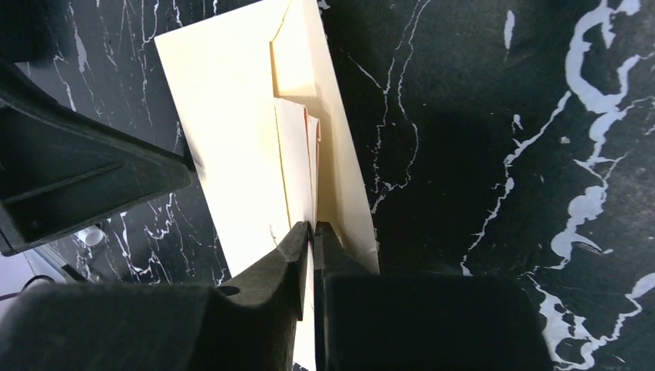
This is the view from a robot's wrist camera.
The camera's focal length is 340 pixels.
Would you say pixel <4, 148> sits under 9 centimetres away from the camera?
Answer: No
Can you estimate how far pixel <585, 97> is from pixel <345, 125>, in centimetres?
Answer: 8.1 centimetres
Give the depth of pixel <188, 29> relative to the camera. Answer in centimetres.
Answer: 16.7 centimetres
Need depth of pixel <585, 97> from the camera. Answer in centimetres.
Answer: 9.6 centimetres
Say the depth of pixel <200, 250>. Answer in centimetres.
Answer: 25.9 centimetres
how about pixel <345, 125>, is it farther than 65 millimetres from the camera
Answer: Yes
